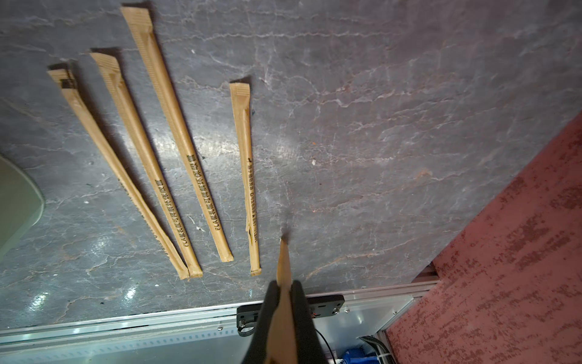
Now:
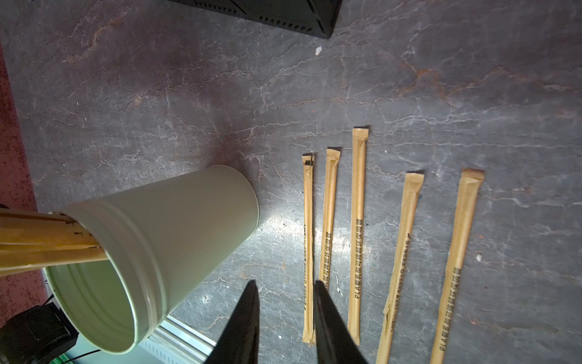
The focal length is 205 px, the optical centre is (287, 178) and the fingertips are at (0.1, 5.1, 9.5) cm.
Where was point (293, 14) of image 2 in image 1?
out of view
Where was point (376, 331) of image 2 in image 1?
[244, 245]
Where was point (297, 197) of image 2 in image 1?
[86, 143]
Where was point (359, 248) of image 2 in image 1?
[203, 185]
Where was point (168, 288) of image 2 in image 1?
out of view
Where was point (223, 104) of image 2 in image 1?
out of view
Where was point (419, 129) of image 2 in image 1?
[229, 9]
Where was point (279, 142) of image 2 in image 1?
out of view
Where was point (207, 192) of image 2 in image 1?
out of view
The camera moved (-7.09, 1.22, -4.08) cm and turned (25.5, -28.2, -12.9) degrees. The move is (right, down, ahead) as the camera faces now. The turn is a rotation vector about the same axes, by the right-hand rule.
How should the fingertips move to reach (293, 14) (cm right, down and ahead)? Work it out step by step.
Same point in image 1: out of view, so can't triangulate
Depth by eye: about 16.4 cm
Right of the camera: about 0.5 cm
Down from the camera: about -12.3 cm
Offset = (right, down, depth) - fingertips = (0.5, -12.3, 16.4) - (0.1, 5.1, 9.5) = (0.4, -17.4, 6.9) cm
If I closed now, would that point be between the fingertips? no
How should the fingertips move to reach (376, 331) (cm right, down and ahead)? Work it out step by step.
Same point in image 1: (244, 245)
Lens distortion: small
Without the rotation = (244, 245) rotated by (-25.5, 28.2, 12.9) degrees = (319, 370)
Disparity in x = 319 - 376 = -57 px
Pixels from centre = 319 - 287 = 32 px
Depth = (focal length * move right - pixels from centre * move ahead) / disparity = (205 * (-7.09) - 32 * (-4.08)) / (-57) = (-1453.45 - (-130.56)) / (-57) = -1322.89 / (-57) = 23.2 cm
Right of the camera: about 10.1 cm
Down from the camera: about 16.2 cm
Offset = (right, down, depth) - fingertips = (10.1, 16.2, 23.2) - (0.1, 5.1, 9.5) = (10.0, 11.1, 13.7) cm
If I closed now, would that point be between the fingertips? no
